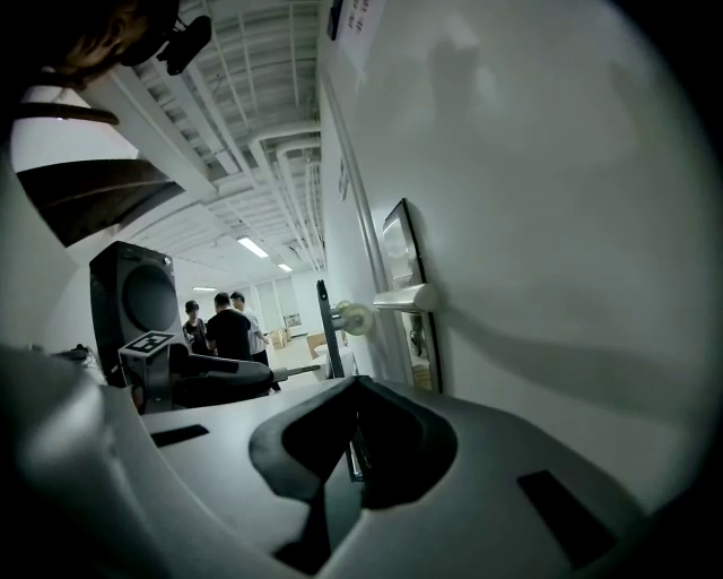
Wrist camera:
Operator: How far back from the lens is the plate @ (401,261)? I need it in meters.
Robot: 0.239 m.
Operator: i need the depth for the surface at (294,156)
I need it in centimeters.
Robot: 114.6 cm.
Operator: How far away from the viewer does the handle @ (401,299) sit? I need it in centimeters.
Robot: 13.5 cm.
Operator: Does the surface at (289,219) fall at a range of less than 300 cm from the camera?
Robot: Yes.
